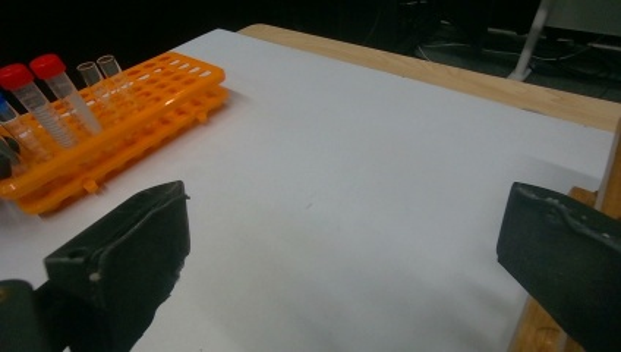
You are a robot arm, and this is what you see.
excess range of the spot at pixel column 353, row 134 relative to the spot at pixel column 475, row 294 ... 134 millimeters
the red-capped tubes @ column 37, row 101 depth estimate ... 261 millimeters
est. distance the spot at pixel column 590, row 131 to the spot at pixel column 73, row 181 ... 500 millimeters
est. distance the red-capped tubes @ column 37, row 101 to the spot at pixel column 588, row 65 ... 2080 millimeters
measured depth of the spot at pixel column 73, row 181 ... 299 millimeters
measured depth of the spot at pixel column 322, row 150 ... 328 millimeters
